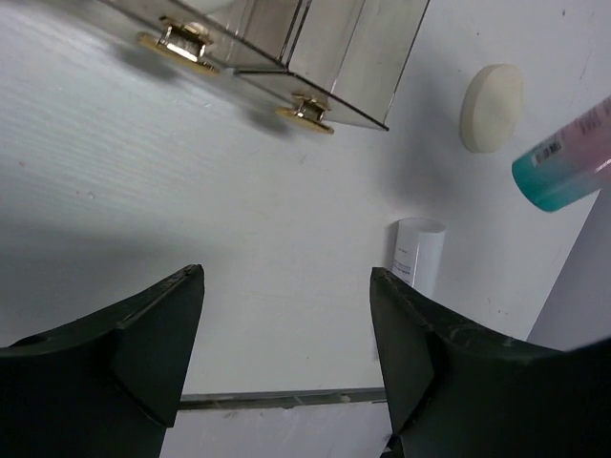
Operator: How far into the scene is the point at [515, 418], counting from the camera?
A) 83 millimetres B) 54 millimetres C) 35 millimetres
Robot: B
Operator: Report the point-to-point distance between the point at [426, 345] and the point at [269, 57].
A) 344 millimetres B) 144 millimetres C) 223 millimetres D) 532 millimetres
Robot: B
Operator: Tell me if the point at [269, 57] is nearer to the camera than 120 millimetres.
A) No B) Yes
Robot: A
